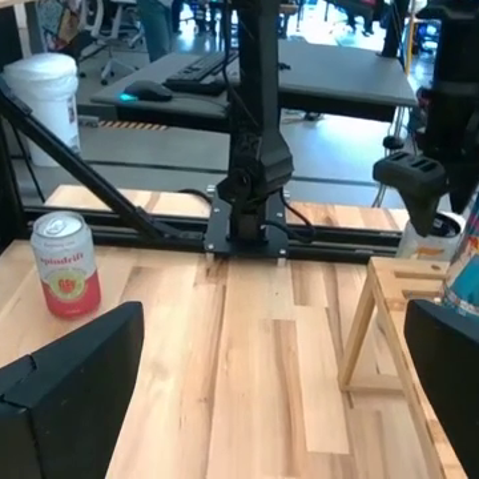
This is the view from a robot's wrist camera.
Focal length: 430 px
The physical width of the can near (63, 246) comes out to 6.1cm.
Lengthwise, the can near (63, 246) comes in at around 13.0cm.
